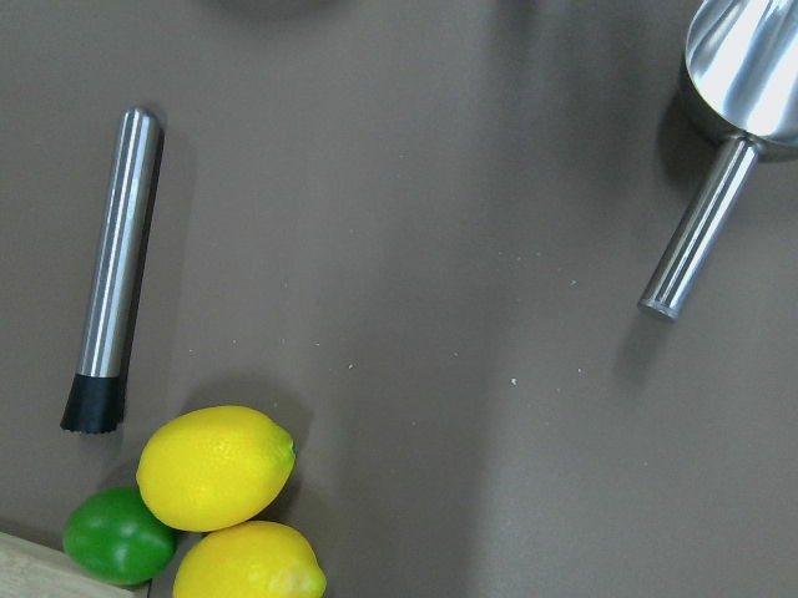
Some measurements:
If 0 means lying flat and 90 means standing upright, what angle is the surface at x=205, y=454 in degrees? 17
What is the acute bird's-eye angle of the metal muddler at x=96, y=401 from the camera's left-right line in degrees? 82
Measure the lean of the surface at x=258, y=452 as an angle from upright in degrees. 47
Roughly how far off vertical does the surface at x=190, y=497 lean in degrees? 79
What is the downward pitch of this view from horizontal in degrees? 79
